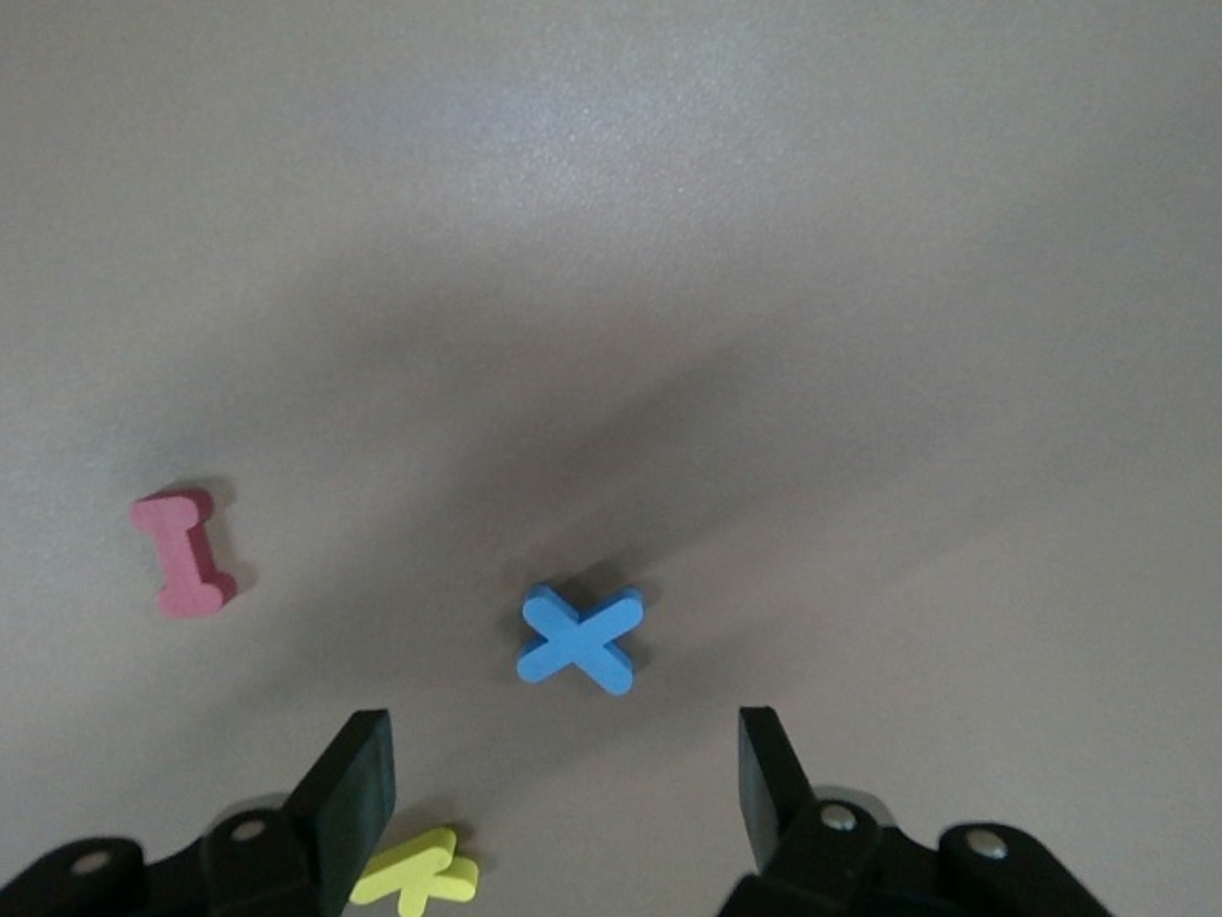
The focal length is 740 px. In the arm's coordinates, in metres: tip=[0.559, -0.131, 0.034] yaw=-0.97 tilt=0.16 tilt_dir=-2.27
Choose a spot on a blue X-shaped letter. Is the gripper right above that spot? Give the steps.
Blue X-shaped letter: pixel (579, 640)
Going straight down, the gripper lands at: (567, 655)
Offset right in the image ≈ 0.003 m
Offset up in the image ≈ 0.004 m
Image right, in the arm's axes = (cos(yaw), sin(yaw)) = (cos(-0.97), sin(-0.97)) = (0.565, -0.825)
Image up, in the arm's axes = (-sin(yaw), cos(yaw)) = (0.825, 0.565)
Move = offset right × image right + offset up × image up = 0.003 × (0.565, -0.825) + 0.004 × (0.825, 0.565) = (0.005, 0.000) m
Goal = tip + move = (0.559, -0.131) + (0.005, 0.000) = (0.564, -0.131) m
Distance to move = √(0.005² + 0.000²) = 0.005 m
Lined up (within 0.02 m)? 0.005 < 0.02, so yes
